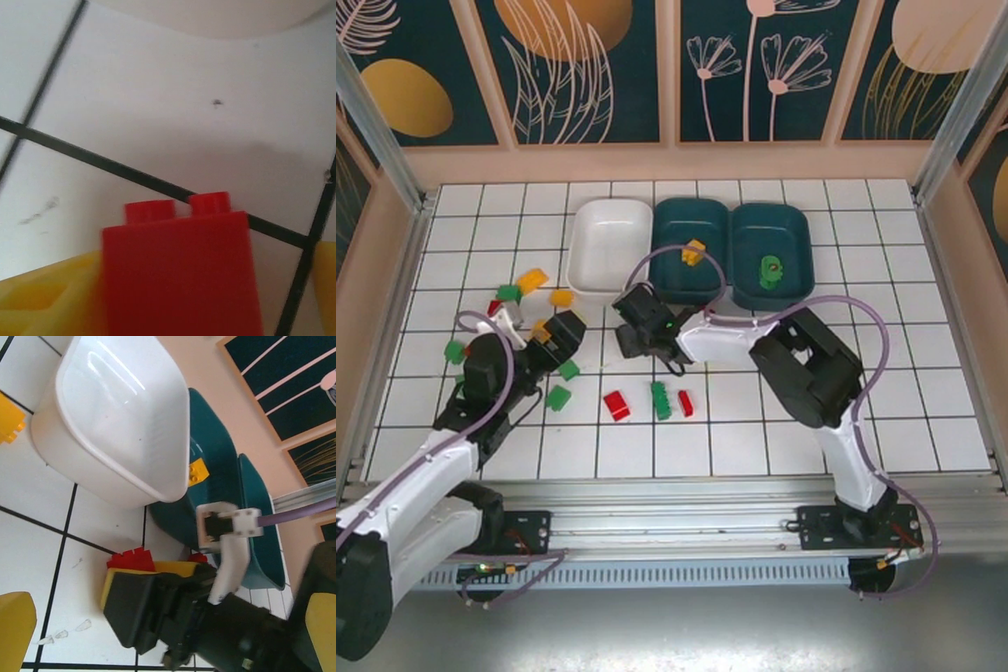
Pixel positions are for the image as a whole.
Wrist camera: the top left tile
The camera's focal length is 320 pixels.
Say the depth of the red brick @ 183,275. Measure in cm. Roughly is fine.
7 centimeters or so.

